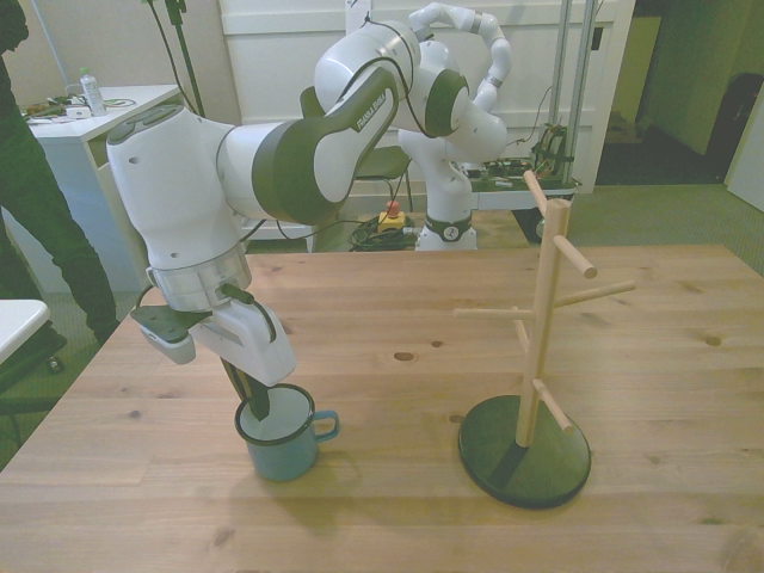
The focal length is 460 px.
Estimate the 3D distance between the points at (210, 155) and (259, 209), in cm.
6.5
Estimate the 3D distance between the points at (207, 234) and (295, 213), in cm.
8.3
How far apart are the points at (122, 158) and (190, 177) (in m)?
0.053
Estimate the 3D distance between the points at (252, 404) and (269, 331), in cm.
15.1
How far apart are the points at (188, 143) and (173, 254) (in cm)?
9.9
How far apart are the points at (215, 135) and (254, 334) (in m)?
0.196
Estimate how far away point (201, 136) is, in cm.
41.2
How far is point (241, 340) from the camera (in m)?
0.432
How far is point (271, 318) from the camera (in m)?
0.433
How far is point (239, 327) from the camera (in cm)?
42.2
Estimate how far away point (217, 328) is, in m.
0.476
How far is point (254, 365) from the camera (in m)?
0.439
